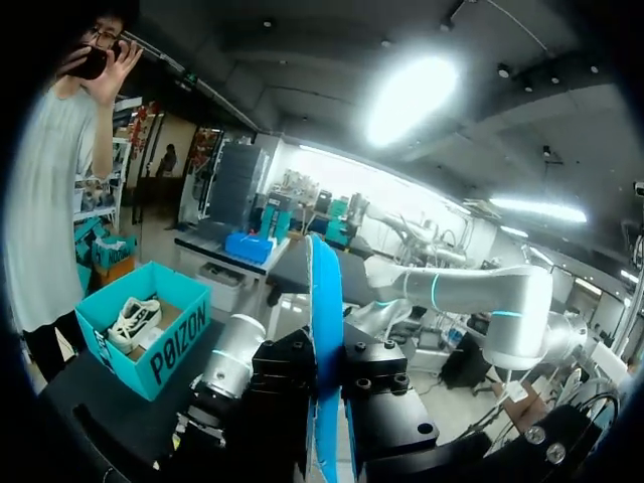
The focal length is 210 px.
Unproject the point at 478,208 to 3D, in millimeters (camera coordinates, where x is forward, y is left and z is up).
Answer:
(4304, -3650, 1010)

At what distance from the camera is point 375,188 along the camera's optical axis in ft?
15.03

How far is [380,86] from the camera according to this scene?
2.14 meters

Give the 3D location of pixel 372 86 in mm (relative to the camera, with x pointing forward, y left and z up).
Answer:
(2214, -556, 2220)

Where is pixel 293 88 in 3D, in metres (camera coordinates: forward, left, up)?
(2.907, 0.680, 2.852)

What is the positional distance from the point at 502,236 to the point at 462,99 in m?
4.65

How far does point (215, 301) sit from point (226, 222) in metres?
0.71

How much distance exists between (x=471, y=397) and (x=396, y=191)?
425.0 centimetres

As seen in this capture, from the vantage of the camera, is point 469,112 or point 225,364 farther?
point 469,112

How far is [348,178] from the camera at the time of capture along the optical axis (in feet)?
14.98

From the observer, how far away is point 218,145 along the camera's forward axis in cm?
351.3

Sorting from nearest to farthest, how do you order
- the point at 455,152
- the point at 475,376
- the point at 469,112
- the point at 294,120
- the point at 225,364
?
the point at 225,364
the point at 475,376
the point at 469,112
the point at 455,152
the point at 294,120

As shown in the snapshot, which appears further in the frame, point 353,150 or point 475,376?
point 353,150

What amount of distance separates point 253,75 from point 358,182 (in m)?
3.27

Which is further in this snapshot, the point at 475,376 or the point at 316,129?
the point at 316,129

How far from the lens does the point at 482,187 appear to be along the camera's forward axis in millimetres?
3519

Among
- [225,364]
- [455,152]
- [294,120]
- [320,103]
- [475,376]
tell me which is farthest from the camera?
[294,120]

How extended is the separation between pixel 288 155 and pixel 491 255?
5.95 meters

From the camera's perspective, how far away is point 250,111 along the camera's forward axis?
342.7 centimetres

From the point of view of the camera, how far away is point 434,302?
1.402 ft

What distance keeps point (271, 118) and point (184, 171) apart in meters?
2.28

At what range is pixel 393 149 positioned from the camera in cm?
388.3

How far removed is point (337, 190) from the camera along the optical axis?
4.64 metres
